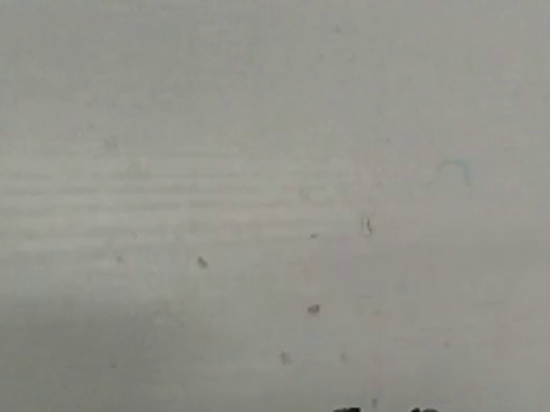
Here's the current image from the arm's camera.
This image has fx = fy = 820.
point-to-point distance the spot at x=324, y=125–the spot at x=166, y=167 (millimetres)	47
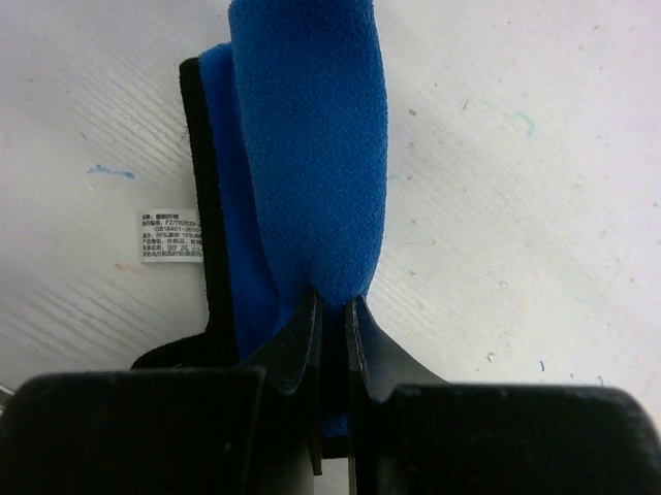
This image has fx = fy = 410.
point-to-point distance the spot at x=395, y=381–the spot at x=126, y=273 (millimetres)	123
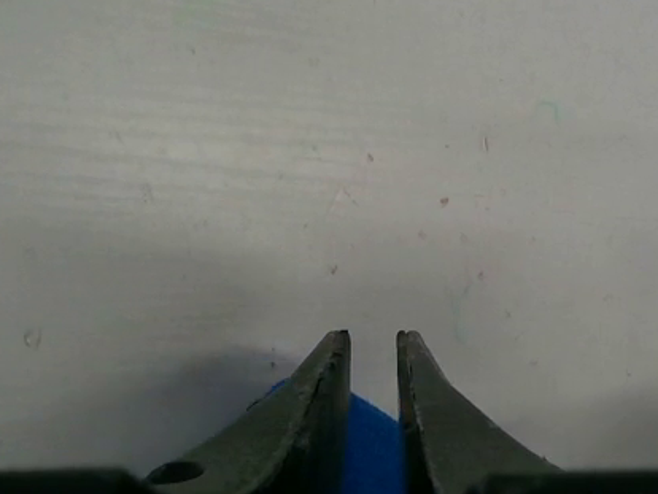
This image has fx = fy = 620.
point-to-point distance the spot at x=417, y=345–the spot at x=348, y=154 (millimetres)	91
